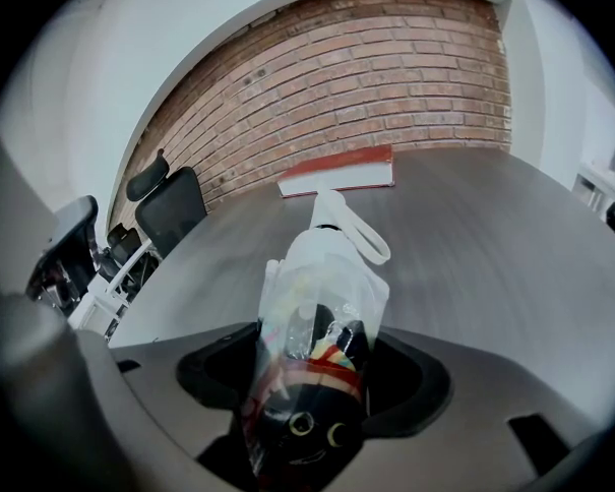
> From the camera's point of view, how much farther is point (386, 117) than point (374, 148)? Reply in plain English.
Around 12.4 cm, I think.
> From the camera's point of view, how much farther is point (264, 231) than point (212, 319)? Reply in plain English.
Around 12.7 cm, I think.
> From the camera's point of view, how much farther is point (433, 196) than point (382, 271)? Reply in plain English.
Around 5.6 cm, I think.
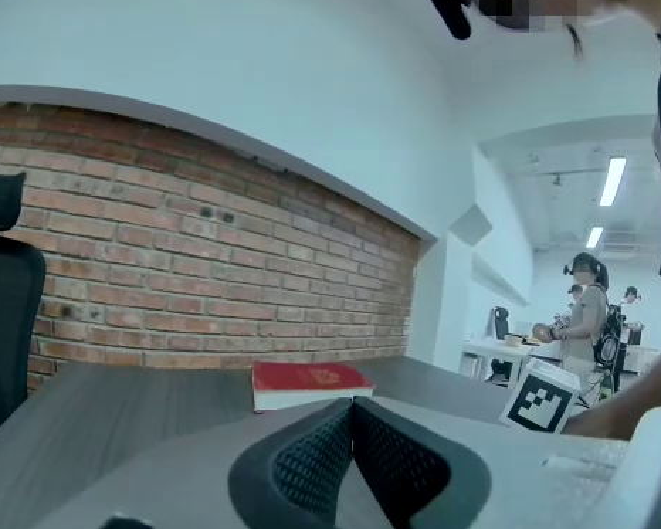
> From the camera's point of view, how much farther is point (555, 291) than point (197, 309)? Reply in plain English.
Around 275.1 cm, I think.
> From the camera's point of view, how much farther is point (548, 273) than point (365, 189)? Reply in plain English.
Around 274.4 cm, I think.
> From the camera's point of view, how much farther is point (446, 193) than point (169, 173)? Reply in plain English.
Around 58.9 cm, I think.
